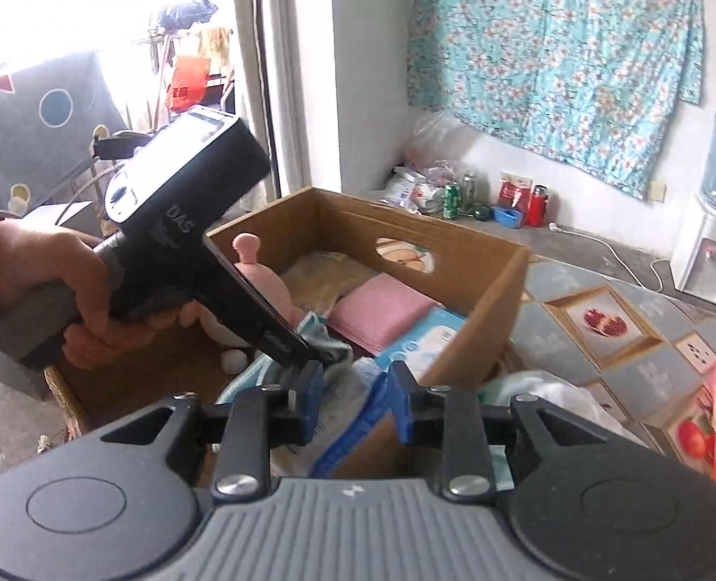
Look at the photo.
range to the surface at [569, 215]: 156 centimetres
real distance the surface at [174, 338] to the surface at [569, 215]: 167 centimetres
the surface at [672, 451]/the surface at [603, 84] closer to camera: the surface at [672, 451]
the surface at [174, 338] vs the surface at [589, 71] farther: the surface at [589, 71]
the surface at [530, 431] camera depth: 8 centimetres
